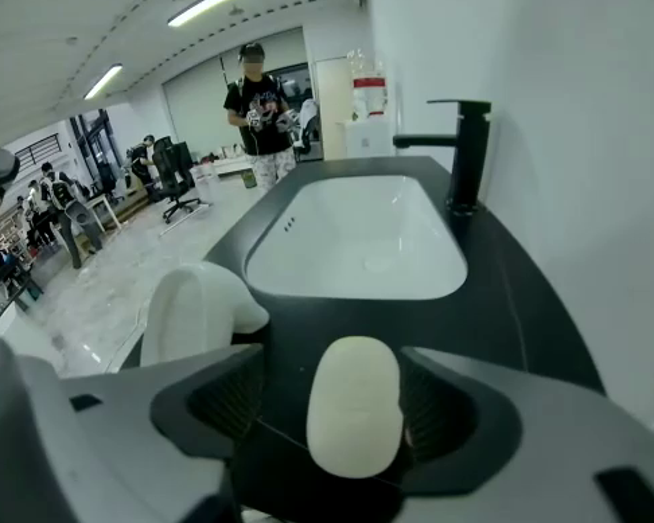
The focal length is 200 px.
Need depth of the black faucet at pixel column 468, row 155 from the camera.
24.4cm

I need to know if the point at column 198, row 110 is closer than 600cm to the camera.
yes

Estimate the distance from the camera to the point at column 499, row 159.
23.0cm

